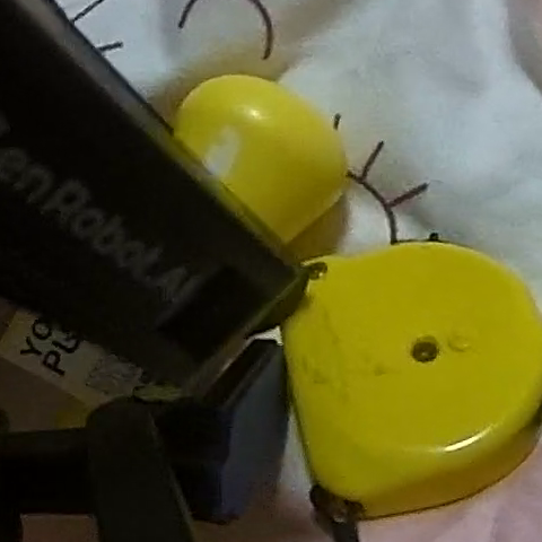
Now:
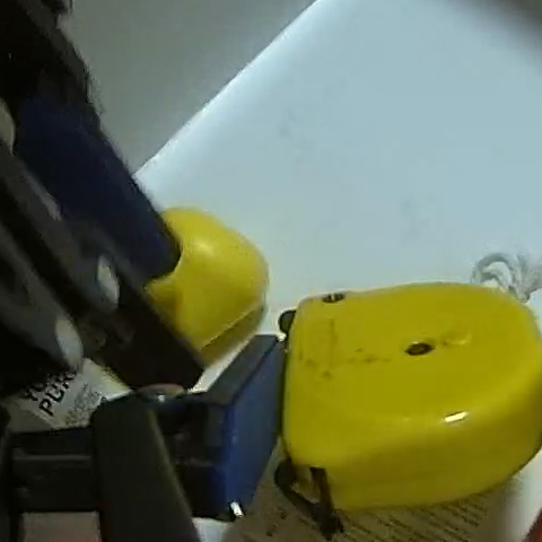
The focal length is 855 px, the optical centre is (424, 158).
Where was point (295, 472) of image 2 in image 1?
on the gripper
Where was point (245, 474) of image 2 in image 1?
on the gripper
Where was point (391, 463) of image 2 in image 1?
moved
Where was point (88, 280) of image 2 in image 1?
on the gripper
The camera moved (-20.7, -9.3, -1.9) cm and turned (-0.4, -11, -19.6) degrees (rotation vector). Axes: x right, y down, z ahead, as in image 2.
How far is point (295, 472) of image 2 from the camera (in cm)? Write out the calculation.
Same point in image 1: it moves with the camera, so can't triangulate
Depth ≈ 12.6 cm
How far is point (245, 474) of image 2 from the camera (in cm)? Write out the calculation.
Same point in image 1: it moves with the camera, so can't triangulate
Depth ≈ 10.6 cm
